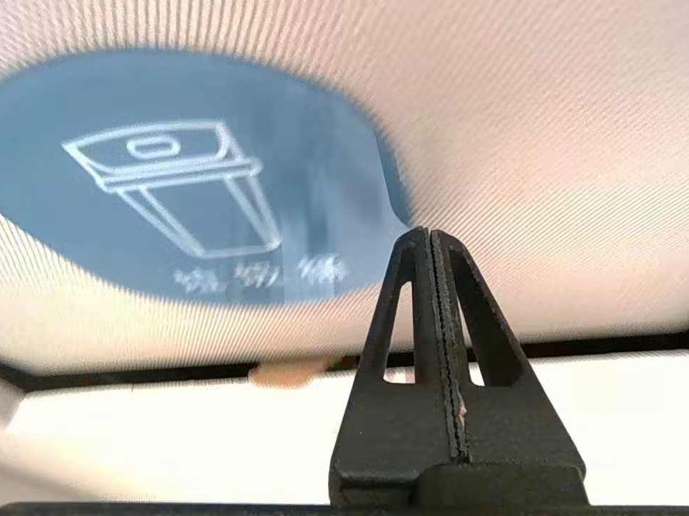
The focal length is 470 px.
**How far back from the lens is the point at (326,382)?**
It's about 0.197 m away.

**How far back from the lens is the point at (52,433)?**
It's about 0.238 m away.

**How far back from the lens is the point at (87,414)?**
It's about 0.224 m away.

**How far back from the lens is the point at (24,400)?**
It's about 0.223 m away.

